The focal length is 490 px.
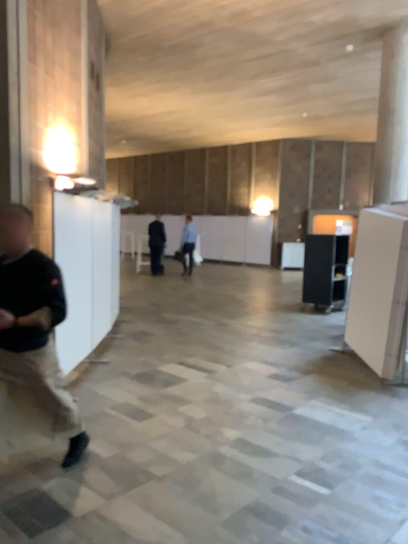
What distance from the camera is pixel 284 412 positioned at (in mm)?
4372

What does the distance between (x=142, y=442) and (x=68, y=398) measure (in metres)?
0.74

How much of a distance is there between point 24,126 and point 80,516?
3.22m

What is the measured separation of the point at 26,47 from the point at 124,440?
3.40 m

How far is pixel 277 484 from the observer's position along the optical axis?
3194mm

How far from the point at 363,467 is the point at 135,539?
1.69 metres

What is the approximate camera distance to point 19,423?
3079 millimetres

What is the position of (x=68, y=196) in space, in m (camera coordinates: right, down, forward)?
(-1.37, -0.77, 4.98)

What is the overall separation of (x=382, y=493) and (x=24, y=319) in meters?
2.46

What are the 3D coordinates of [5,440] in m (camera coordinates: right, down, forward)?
(-1.22, 1.03, 3.00)

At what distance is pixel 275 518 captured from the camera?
2827 millimetres

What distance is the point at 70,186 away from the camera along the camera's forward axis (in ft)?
15.8

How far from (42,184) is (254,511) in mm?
3454

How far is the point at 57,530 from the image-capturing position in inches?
105

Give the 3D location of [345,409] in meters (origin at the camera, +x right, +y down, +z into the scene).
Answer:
(1.28, 1.25, 4.43)

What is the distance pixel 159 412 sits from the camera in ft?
14.1

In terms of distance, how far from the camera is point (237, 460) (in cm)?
348

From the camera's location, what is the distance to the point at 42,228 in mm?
4799
